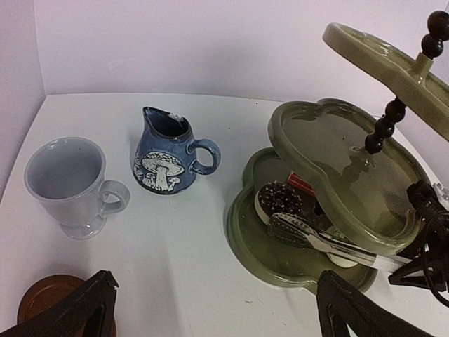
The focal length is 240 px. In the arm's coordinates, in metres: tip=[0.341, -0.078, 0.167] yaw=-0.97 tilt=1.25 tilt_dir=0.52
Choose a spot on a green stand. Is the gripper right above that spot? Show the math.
Green stand: at (330, 144)
Going straight down, the gripper lands at: (180, 327)
Offset right in the image ~ 0.143 m
Offset up in the image ~ 0.175 m
Image right, in the arm's axes = (cos(yaw), sin(yaw)) = (cos(-0.97), sin(-0.97)) = (0.565, -0.825)
Image up, in the arm's axes = (-sin(yaw), cos(yaw)) = (0.825, 0.565)
Move = offset right * image right + offset up * image up = 0.143 * (0.565, -0.825) + 0.175 * (0.825, 0.565) = (0.225, -0.019) m
New position = tip + move = (0.341, -0.078) + (0.225, -0.019) = (0.566, -0.097) m
Length of the move = sqrt(0.225**2 + (-0.019)**2) = 0.226 m
Lined up (within 0.02 m)? 0.226 >= 0.02, so no
